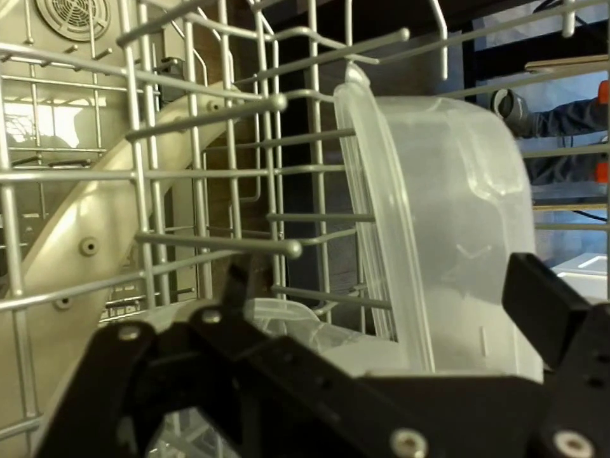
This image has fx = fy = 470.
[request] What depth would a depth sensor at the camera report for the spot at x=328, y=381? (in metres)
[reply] 0.085 m
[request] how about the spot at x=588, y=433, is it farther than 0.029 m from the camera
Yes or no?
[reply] yes
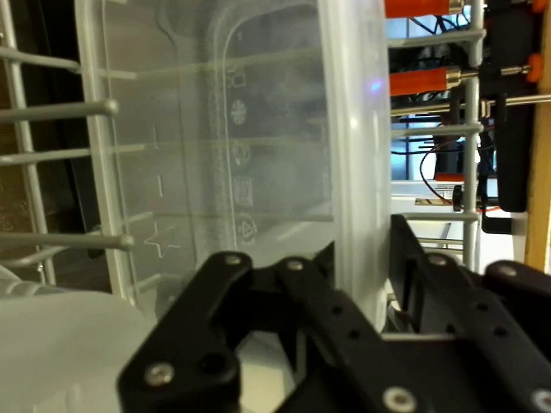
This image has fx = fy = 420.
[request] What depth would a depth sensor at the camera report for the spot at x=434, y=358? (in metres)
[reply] 0.088 m
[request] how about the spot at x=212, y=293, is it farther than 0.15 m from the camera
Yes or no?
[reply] no
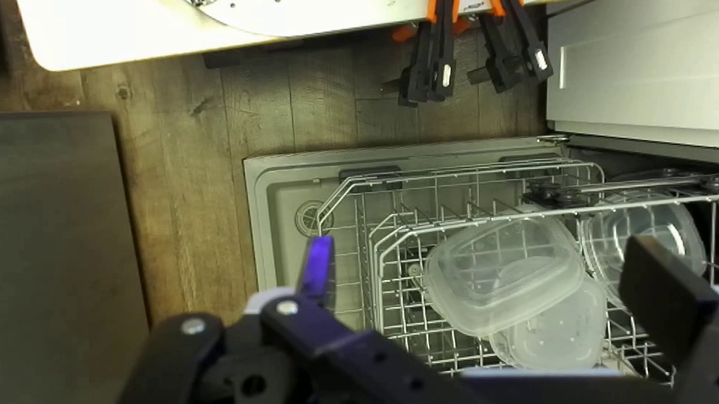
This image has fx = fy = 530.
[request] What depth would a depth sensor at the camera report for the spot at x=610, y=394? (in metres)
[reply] 0.089 m
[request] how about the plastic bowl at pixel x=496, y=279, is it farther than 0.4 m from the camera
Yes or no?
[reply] yes
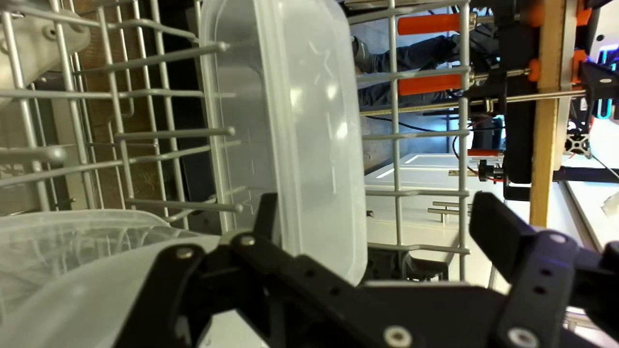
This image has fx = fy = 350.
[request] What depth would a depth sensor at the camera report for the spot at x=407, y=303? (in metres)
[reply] 0.089 m
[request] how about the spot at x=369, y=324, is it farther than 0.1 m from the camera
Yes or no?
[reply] no
